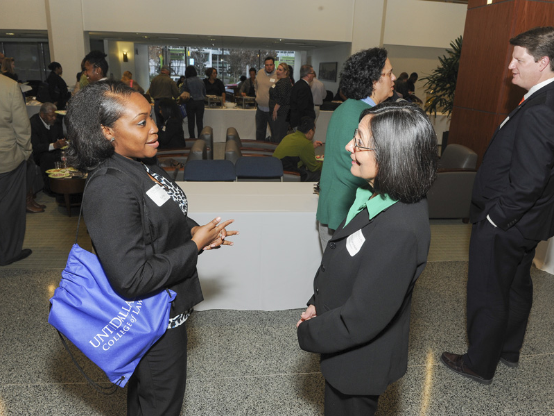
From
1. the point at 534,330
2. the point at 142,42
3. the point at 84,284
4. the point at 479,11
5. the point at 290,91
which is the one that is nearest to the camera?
the point at 84,284

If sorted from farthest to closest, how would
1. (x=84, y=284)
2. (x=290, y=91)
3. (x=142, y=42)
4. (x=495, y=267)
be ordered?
(x=142, y=42) → (x=290, y=91) → (x=495, y=267) → (x=84, y=284)

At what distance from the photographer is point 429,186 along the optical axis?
3.90 ft

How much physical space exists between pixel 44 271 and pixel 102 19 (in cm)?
812

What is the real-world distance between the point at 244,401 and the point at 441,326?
1.50 metres

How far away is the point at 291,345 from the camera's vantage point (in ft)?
9.16

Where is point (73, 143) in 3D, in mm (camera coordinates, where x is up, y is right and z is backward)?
(191, -603, -1316)

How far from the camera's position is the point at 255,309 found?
123 inches

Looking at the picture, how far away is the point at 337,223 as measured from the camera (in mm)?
2273

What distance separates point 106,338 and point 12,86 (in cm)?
295

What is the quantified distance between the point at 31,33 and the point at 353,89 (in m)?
12.3

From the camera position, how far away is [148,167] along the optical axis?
59.4 inches

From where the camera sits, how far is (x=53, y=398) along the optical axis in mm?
2289

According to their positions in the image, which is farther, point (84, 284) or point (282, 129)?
point (282, 129)

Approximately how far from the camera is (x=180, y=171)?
4.97m

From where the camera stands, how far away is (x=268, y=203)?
9.95 feet

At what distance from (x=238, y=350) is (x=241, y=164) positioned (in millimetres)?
2132

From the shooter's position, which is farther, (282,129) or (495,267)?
(282,129)

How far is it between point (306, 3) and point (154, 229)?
10.4 meters

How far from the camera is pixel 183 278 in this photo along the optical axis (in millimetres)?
1428

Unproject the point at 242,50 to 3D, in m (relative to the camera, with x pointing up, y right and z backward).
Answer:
(5.91, -1.30, -16.61)

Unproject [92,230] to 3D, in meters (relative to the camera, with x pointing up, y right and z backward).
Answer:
(-0.06, -0.51, -1.22)

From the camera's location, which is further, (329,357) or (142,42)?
(142,42)
